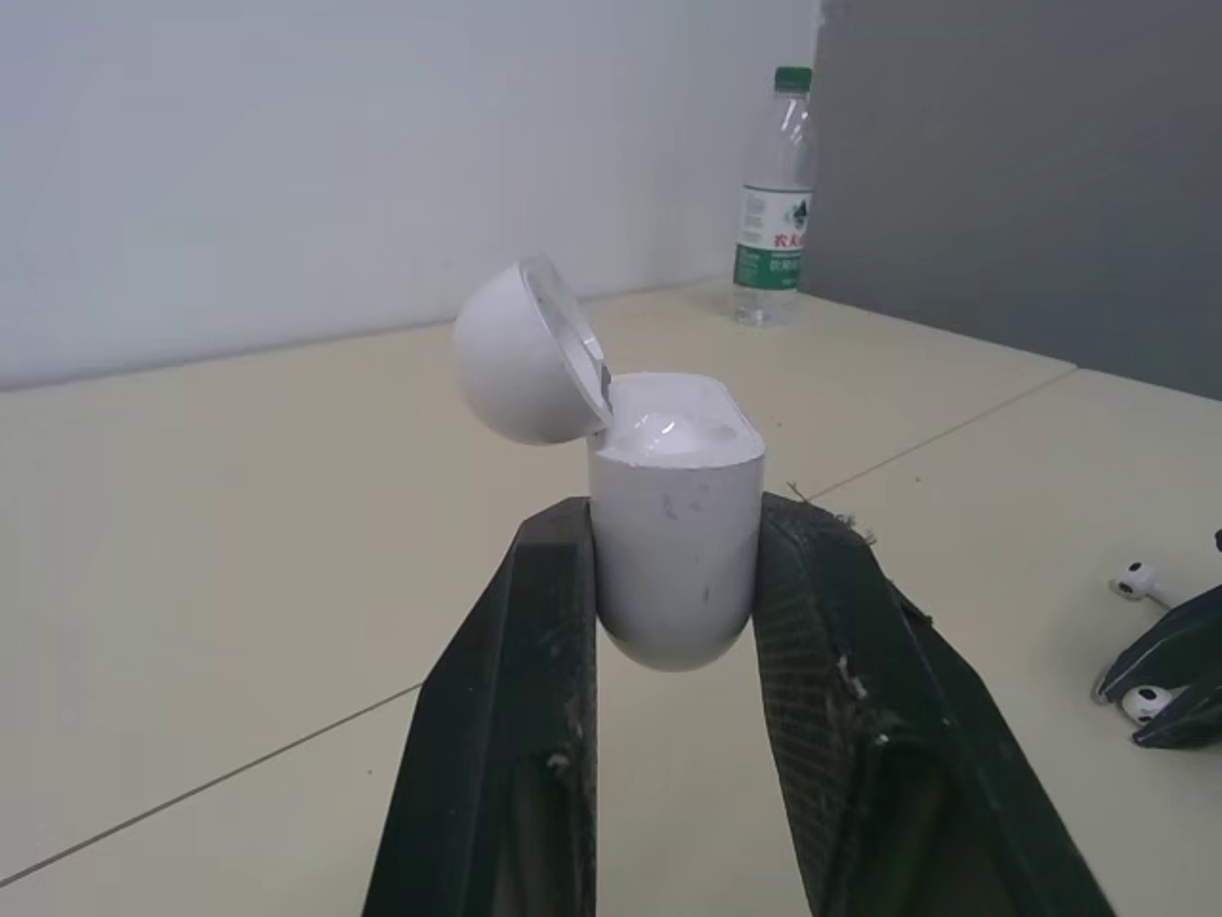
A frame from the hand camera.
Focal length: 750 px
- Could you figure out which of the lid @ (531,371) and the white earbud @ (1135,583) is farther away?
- The white earbud.
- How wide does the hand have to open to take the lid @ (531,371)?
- 0.6 inches.
